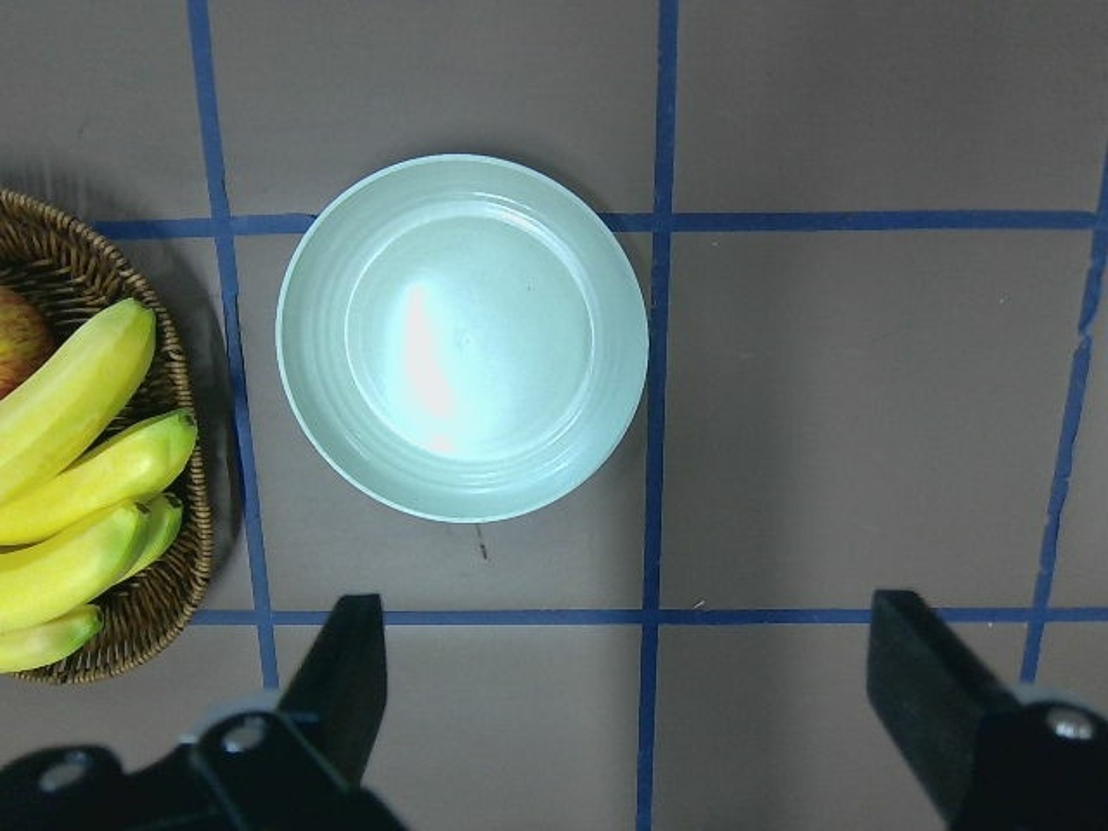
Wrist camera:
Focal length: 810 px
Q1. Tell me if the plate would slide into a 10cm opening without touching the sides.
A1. nope

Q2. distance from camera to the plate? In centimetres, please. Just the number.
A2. 44.7

